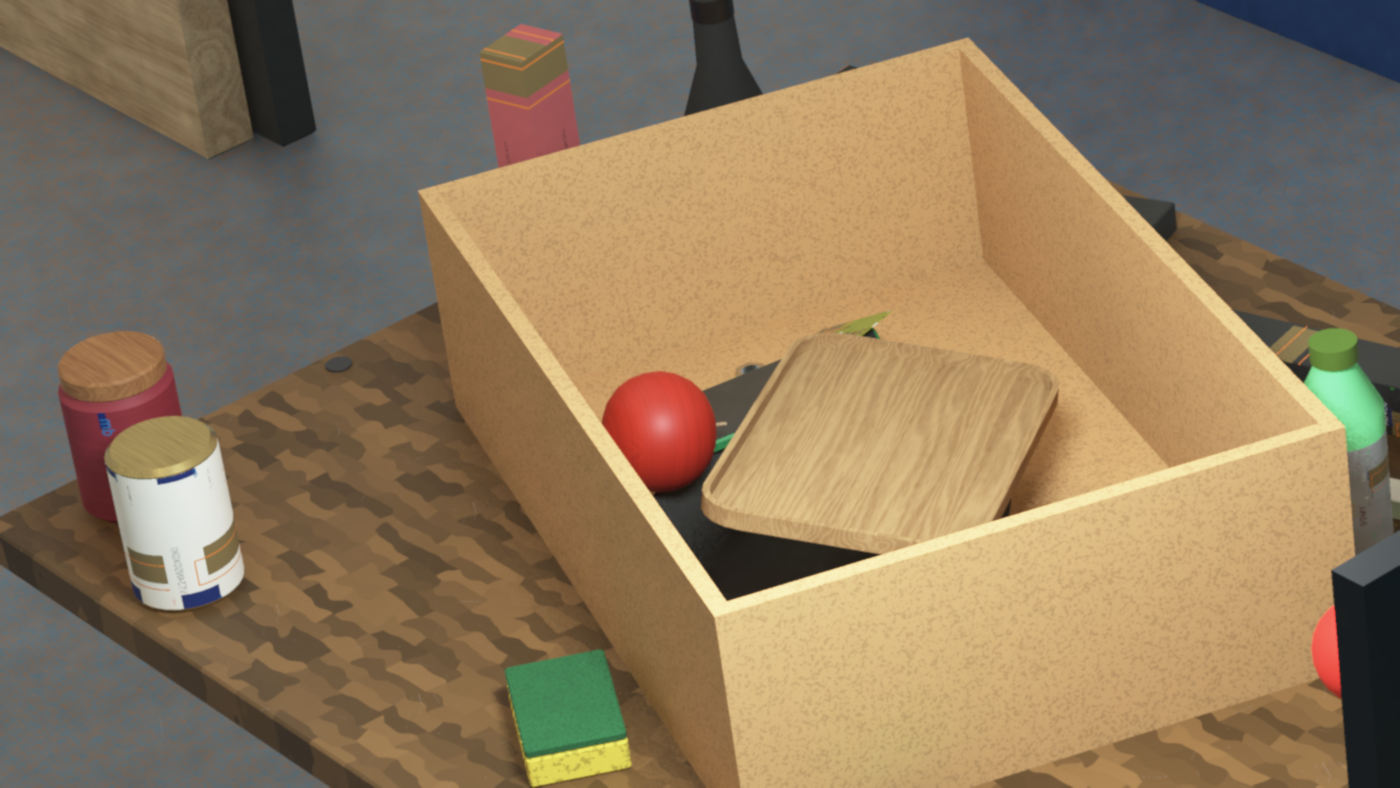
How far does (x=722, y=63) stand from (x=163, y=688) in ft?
4.61

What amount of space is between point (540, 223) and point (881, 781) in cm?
59.7

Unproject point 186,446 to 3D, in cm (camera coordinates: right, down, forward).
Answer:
(-33.2, 3.4, 338.8)

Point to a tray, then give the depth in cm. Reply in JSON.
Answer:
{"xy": [880, 444], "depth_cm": 330.1}

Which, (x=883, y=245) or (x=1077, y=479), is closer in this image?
(x=1077, y=479)

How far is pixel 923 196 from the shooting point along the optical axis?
3644mm

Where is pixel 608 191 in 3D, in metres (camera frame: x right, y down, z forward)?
(-0.062, -0.137, 3.558)

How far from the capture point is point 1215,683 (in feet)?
10.39

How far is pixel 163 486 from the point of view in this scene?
337.1 centimetres

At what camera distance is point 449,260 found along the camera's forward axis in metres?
3.48

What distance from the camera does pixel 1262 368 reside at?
3188mm

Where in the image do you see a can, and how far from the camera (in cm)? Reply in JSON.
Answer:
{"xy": [174, 514], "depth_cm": 338.2}

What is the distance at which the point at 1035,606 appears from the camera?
3095mm

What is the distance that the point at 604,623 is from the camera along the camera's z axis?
3.33 m

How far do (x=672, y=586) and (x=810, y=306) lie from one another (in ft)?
1.91

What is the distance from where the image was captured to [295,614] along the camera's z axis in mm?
3404

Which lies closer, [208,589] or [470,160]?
[208,589]

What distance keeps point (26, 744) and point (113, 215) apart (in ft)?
3.31

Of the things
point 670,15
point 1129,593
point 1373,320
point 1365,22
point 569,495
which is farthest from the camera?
point 670,15
